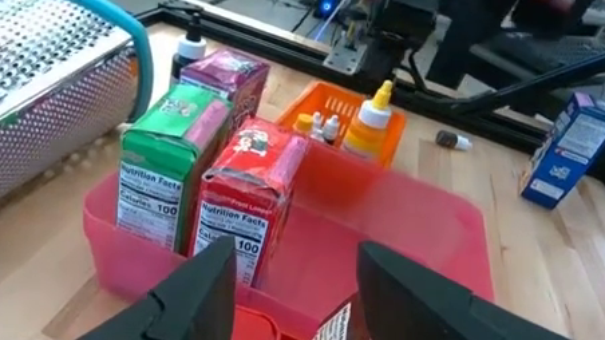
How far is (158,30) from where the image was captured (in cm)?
66.8

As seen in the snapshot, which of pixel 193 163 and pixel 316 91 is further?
pixel 316 91

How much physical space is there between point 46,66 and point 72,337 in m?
0.191

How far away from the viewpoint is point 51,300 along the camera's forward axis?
25.3cm

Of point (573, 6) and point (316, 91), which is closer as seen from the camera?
point (573, 6)

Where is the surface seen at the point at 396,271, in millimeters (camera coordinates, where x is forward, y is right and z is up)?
(88, 19, -20)

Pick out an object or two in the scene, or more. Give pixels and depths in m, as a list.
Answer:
- yellow-capped bottle (374, 123): 0.394 m
- green box (165, 163): 0.212 m

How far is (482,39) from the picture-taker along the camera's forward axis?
89.5cm

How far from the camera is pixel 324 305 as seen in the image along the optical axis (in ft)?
1.048

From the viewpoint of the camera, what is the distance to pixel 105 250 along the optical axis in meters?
0.248

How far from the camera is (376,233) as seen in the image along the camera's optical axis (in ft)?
1.321

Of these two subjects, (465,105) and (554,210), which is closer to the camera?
(554,210)

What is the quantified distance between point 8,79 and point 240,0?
13.304 feet

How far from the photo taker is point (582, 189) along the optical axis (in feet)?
2.066

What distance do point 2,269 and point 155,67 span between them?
35.9 cm

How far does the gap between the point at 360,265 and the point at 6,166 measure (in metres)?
0.274

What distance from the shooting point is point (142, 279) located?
0.254 metres

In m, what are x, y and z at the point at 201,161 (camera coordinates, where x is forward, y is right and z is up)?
(0.222, -0.053, 0.005)
